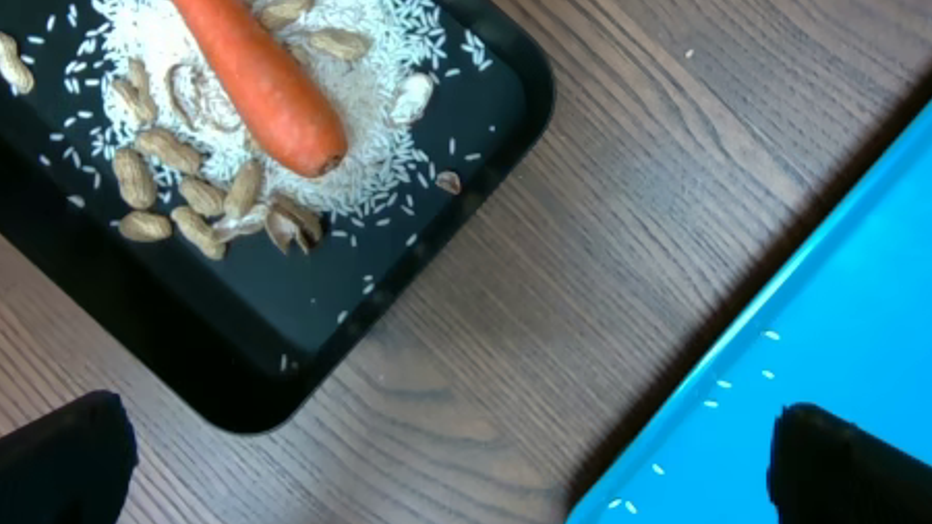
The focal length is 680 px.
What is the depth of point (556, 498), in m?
0.282
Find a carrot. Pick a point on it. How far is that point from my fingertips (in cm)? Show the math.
Where the fingertips would meet: at (447, 430), depth ≈ 9.5 cm
Carrot: at (288, 114), depth ≈ 23.7 cm
Ahead = object depth - fingertip depth = 23.7 - 9.5 = 14.2 cm
Right of the fingertips ≈ -5.7 cm
Down from the fingertips ≈ -6.1 cm
Total distance = √(ahead² + right² + down²) = √(14.2² + (-5.7)² + (-6.1)²) = 16.5 cm
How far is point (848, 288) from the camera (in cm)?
25.8
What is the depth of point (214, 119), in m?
0.273
